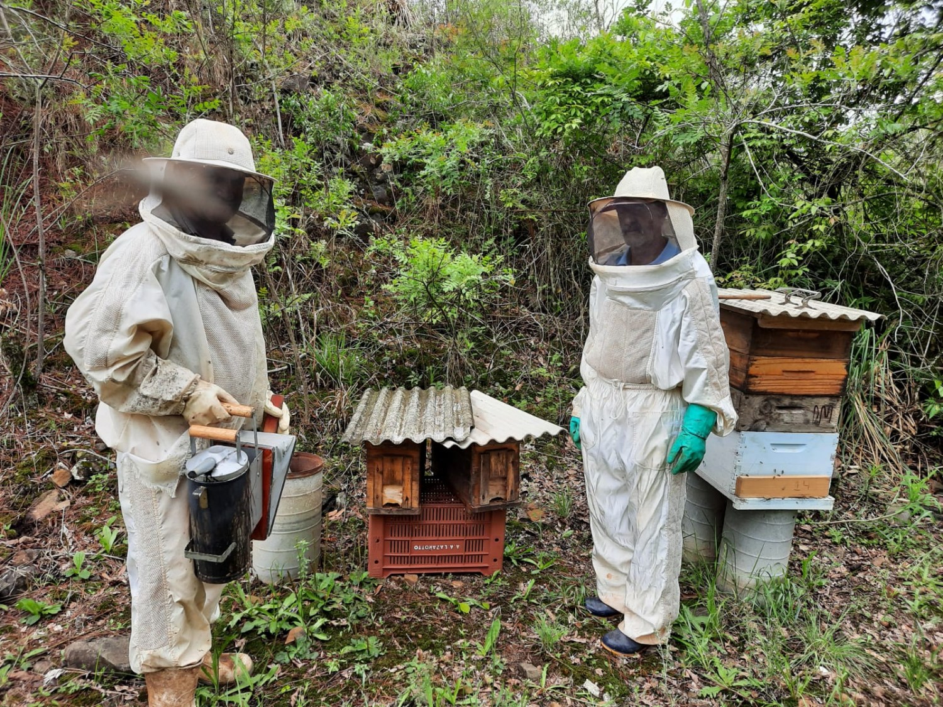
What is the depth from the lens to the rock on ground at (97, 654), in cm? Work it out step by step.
Edge pixels: (64, 654), (128, 654)
Physical size across the line of sight: about 29.2 cm
Size in the image = 128 - 64 = 64 px
Focal length: about 520 px
Distance from the camera = focal length * physical size / size in the image = 520 * 29.2 / 64 = 237.2 cm
